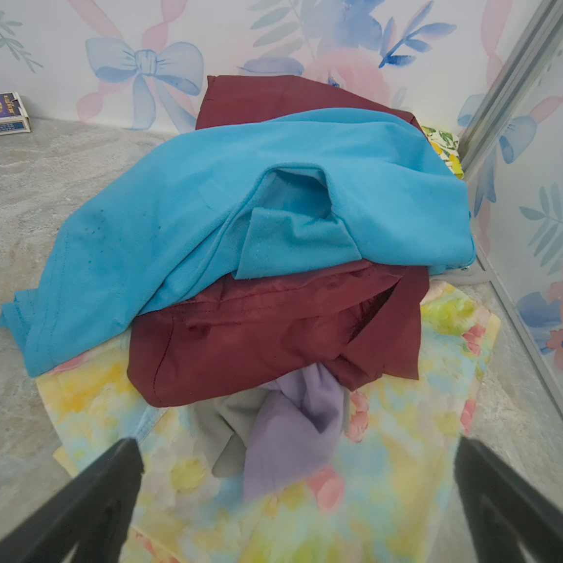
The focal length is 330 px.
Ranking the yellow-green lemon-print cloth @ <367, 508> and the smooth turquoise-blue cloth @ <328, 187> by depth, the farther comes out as the yellow-green lemon-print cloth.
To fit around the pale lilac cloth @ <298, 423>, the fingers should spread 6.1 cm.
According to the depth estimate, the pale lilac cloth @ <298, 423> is 21.6 cm from the camera.
